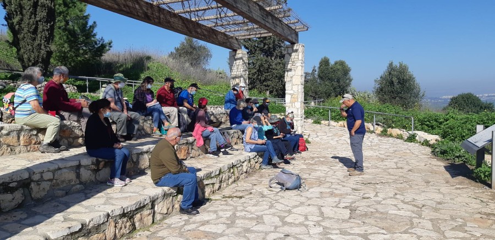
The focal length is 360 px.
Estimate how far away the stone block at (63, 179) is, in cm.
448.4
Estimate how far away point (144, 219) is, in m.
4.39
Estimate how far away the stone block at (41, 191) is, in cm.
414.8
